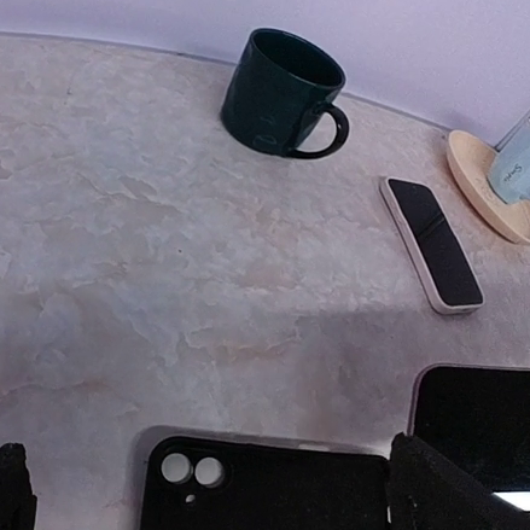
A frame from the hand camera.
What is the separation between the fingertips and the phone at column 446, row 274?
That's about 33.4 cm.
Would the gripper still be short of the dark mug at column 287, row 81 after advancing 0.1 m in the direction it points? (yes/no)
Yes
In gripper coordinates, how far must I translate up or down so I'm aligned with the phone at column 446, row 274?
For the arm to point straight at the phone at column 446, row 274, its up/down shift in the end effector's frame is 7.8 cm down.
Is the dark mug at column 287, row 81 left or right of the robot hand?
The dark mug at column 287, row 81? right.
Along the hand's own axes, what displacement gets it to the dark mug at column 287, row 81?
Move 6.3 cm to the right, 7.5 cm up and 26.4 cm forward.
